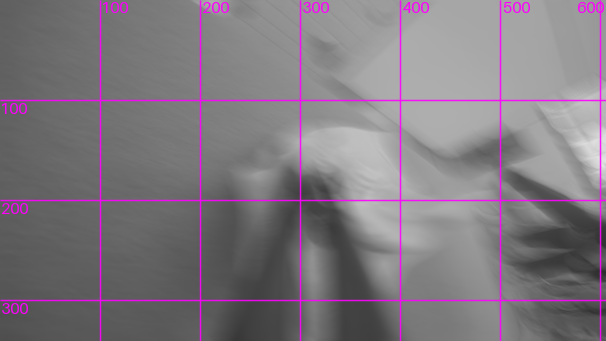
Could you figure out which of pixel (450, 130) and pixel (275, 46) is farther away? pixel (450, 130)
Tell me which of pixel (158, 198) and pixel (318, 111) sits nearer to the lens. pixel (158, 198)
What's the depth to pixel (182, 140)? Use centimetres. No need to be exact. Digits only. 18
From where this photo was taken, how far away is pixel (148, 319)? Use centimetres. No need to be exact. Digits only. 12
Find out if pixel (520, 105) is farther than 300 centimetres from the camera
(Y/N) N
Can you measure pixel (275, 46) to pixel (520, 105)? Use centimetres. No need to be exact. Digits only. 138
